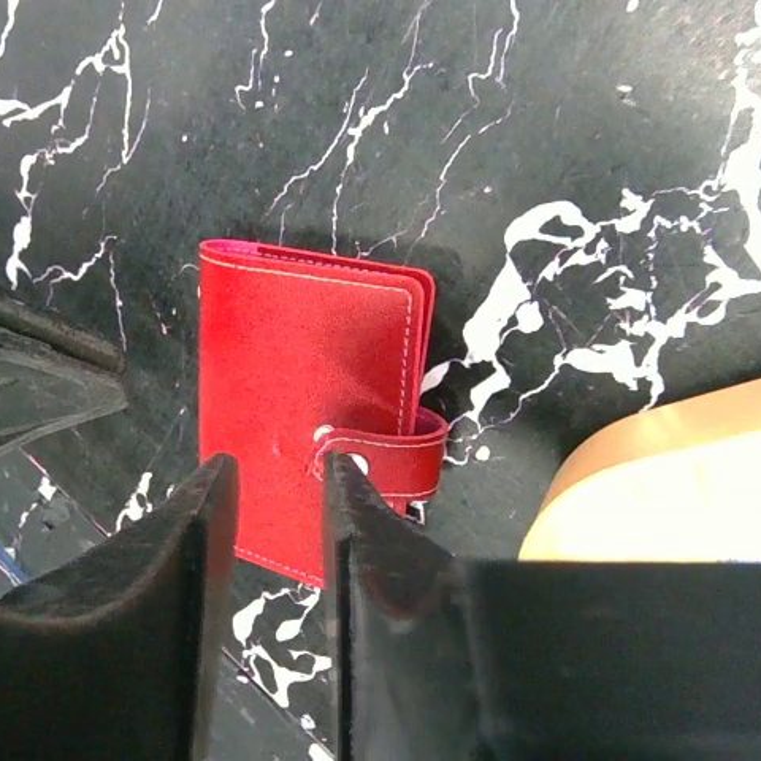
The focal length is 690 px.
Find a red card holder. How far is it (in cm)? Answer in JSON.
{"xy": [313, 317], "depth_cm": 19.3}
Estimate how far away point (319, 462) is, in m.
0.205
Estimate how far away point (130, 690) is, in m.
0.065
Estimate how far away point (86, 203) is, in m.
0.246
